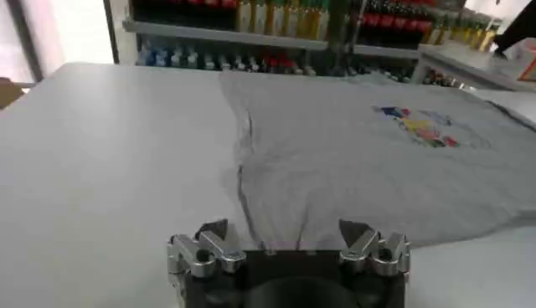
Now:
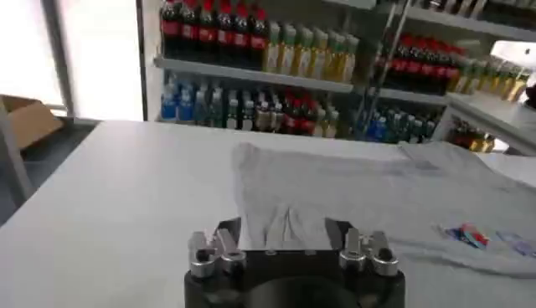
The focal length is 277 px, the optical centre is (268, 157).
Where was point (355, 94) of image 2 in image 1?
[330, 51]
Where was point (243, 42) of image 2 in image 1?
[214, 1]
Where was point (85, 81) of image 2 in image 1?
[54, 56]
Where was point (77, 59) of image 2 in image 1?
[42, 32]
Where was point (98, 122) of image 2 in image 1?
hidden
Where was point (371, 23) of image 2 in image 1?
out of view
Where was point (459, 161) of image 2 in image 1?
[420, 92]
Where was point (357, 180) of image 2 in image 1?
[320, 105]
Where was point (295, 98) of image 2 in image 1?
[271, 58]
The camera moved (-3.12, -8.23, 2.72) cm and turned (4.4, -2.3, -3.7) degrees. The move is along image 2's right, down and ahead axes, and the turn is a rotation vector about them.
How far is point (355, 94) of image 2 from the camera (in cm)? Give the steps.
In image 1: (330, 51)
Lens distortion: small
With the camera's turn undone = (330, 51) rotated by (-4.4, 2.3, 3.7) degrees = (346, 78)
Disparity in y = 78 - 94 = -16 px
Pixels from centre = 78 - 157 = -79 px
Depth = (focal length * move down - pixels from centre * move ahead) / disparity = (277 * (-8.23) - (-79) * 2.72) / (-16) = (-2279.71 - (-214.88)) / (-16) = -2064.83 / (-16) = 129.1 cm
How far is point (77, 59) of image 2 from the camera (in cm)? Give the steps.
In image 1: (42, 32)
Lens distortion: small
With the camera's turn undone = (42, 32) rotated by (-4.4, 2.3, 3.7) degrees = (74, 47)
Disparity in y = 47 - 59 = -12 px
Pixels from centre = 47 - 157 = -110 px
Depth = (focal length * move down - pixels from centre * move ahead) / disparity = (277 * (-8.23) - (-110) * 2.72) / (-12) = (-2279.71 - (-299.2)) / (-12) = -1980.51 / (-12) = 165.0 cm
